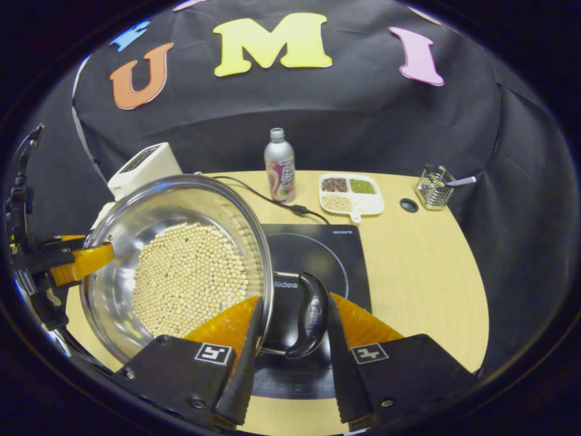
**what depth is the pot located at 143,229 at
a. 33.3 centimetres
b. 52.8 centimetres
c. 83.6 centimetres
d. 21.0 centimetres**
d.

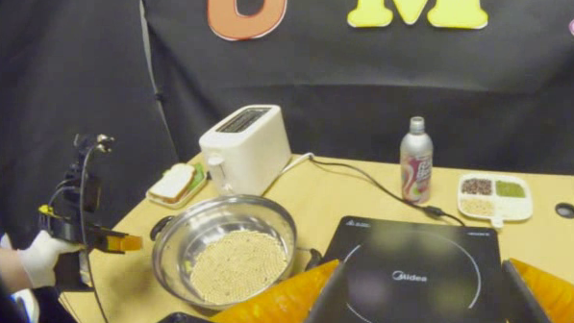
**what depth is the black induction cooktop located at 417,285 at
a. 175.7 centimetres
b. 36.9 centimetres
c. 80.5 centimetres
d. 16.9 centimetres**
b.

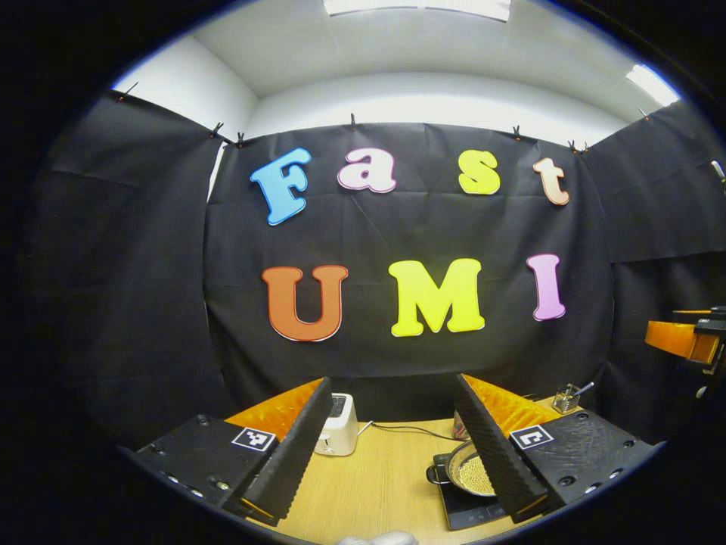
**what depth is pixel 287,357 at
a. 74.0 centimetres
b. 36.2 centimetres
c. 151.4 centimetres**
a.

